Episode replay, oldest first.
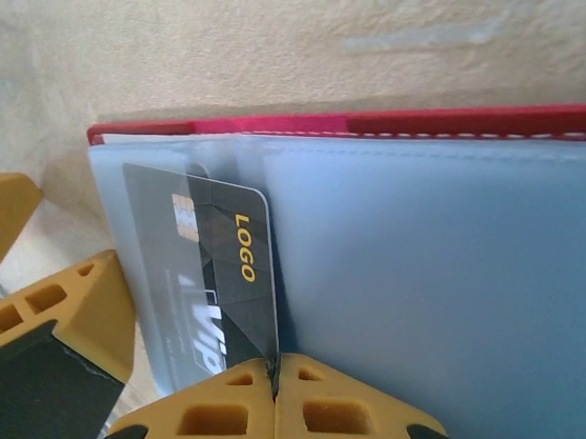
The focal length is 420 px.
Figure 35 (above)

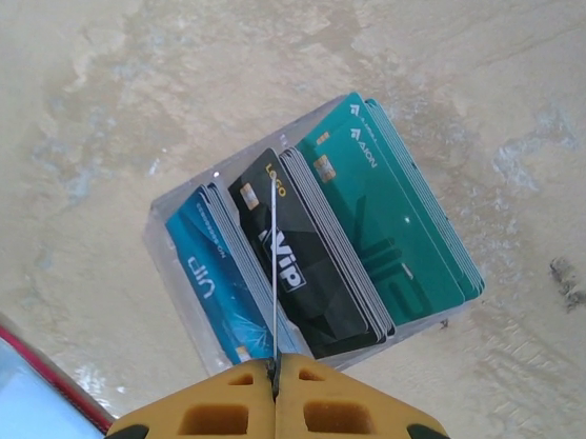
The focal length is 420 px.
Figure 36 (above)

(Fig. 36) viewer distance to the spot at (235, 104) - 245 mm
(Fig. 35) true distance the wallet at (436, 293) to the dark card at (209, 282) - 58 mm
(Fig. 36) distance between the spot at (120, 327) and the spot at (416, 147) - 195 mm
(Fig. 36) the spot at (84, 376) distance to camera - 212 mm
